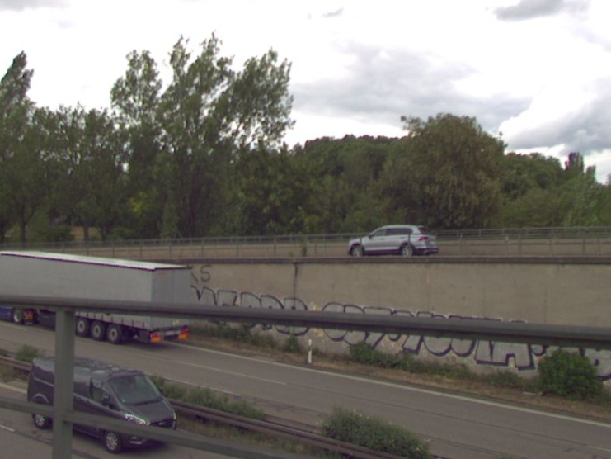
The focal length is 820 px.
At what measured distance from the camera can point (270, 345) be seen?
137 feet

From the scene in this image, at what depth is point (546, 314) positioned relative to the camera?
34253mm

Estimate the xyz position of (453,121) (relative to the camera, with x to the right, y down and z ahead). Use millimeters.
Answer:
(8329, -5988, 48534)

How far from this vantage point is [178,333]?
1494 inches

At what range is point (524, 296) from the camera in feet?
114

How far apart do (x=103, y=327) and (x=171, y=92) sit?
1074 inches

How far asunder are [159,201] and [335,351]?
37.0 metres

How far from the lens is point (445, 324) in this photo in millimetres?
36720

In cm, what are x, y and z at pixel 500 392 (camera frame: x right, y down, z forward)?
(761, 627, 3402)

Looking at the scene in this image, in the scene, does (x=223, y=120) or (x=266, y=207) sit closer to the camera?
(x=266, y=207)

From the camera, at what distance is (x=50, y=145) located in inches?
2362

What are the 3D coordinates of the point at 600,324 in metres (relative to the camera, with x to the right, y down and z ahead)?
(11.12, 3.53, 33.19)

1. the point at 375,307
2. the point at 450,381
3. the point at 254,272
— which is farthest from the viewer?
the point at 254,272

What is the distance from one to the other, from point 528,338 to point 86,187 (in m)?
38.9

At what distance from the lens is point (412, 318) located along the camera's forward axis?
37678 millimetres

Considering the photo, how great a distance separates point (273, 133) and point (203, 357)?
30.7 metres

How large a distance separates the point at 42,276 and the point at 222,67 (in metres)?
25.8

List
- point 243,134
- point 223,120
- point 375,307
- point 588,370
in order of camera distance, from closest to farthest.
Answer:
point 588,370
point 375,307
point 223,120
point 243,134

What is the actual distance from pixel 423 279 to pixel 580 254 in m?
7.97

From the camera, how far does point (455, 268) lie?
3649cm

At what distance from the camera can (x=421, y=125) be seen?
48211mm

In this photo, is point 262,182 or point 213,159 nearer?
point 262,182

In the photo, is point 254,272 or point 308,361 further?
point 254,272
